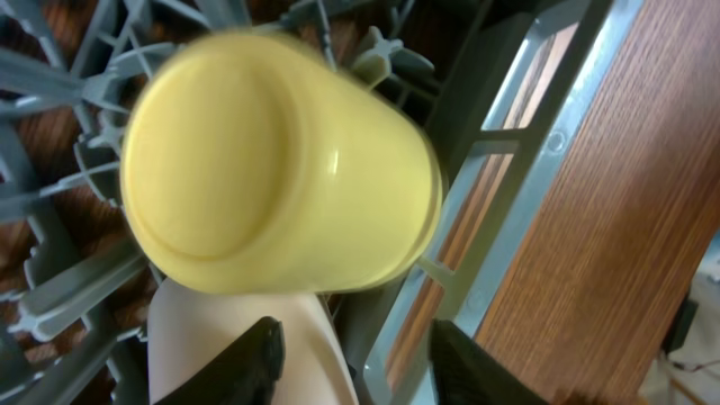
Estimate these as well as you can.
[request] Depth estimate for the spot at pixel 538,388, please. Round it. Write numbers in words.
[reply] twenty-five centimetres
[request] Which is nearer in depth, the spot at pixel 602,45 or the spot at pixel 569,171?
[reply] the spot at pixel 602,45
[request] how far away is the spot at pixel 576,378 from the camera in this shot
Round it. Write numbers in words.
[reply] twenty-five centimetres
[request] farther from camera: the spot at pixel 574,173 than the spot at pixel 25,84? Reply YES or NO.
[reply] YES
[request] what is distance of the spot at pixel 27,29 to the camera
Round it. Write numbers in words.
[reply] fifteen centimetres
